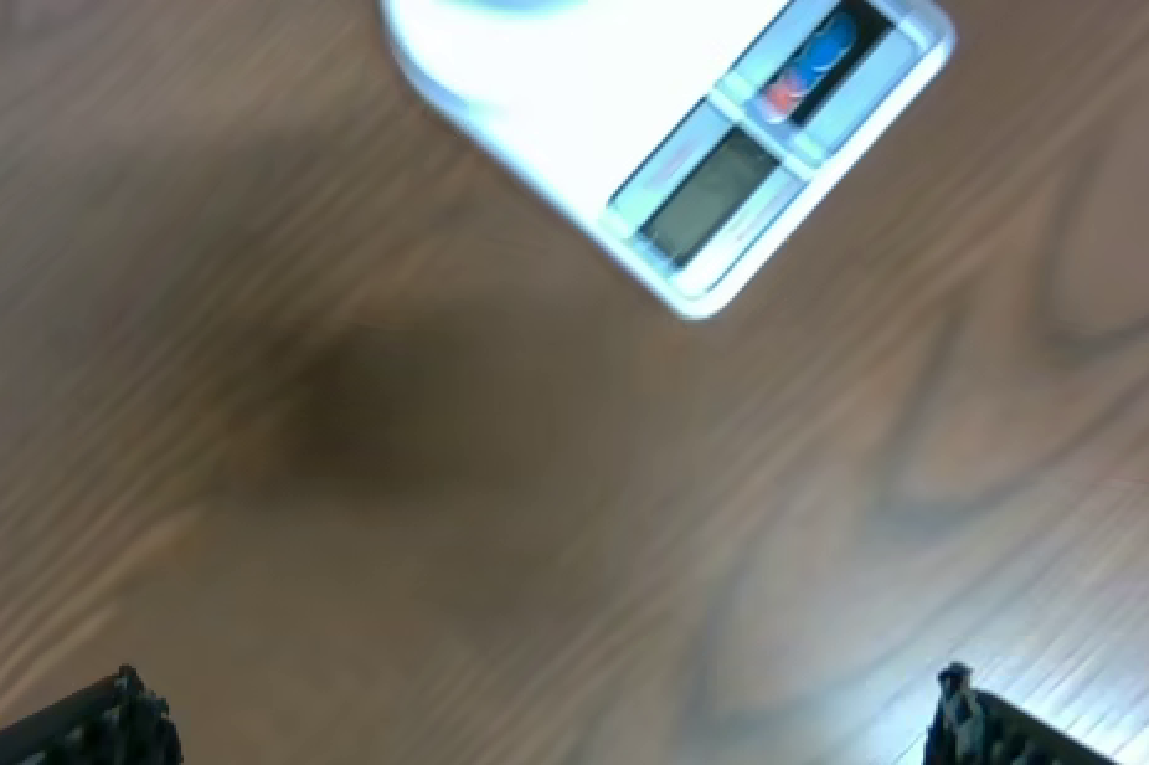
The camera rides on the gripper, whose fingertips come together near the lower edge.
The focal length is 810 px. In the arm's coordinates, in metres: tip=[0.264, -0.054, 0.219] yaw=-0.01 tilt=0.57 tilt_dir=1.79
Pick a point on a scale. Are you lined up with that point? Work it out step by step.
Scale: pixel (683, 115)
Spot straight below the gripper: (631, 589)
Gap right in the image ~ 0.021 m
Gap up in the image ~ 0.191 m
Image right, in the arm's axes = (cos(yaw), sin(yaw)) = (cos(-0.01), sin(-0.01)) = (1.000, -0.010)
Image up, in the arm's axes = (-sin(yaw), cos(yaw)) = (0.010, 1.000)
Move = gap right * image right + gap up * image up = 0.021 * (1.000, -0.010) + 0.191 * (0.010, 1.000) = (0.023, 0.191) m
Goal = tip + move = (0.264, -0.054) + (0.023, 0.191) = (0.287, 0.137) m
Distance to move = sqrt(0.023**2 + 0.191**2) = 0.192 m
Lined up (within 0.02 m)? 0.192 >= 0.02, so no
